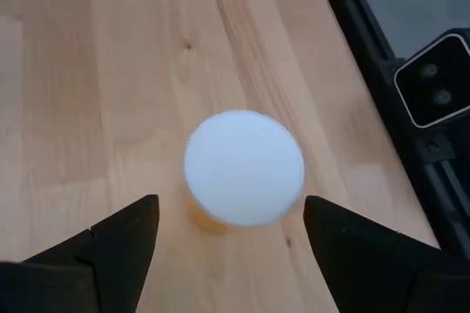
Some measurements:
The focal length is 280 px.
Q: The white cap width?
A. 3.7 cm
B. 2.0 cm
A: A. 3.7 cm
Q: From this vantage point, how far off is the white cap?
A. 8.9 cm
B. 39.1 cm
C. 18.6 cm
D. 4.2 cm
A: A. 8.9 cm
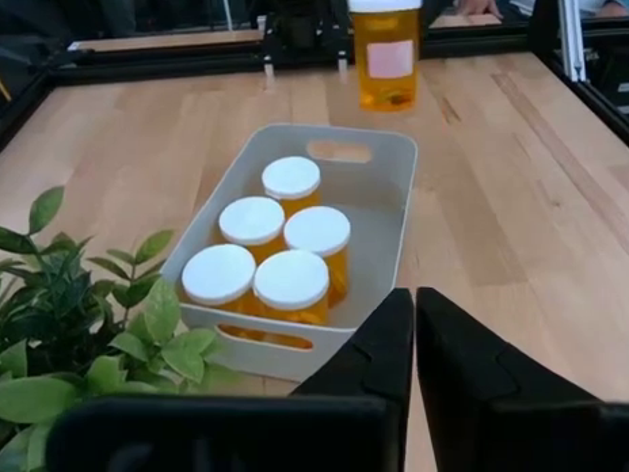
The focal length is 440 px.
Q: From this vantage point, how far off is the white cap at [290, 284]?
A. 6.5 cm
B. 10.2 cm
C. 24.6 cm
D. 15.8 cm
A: C. 24.6 cm
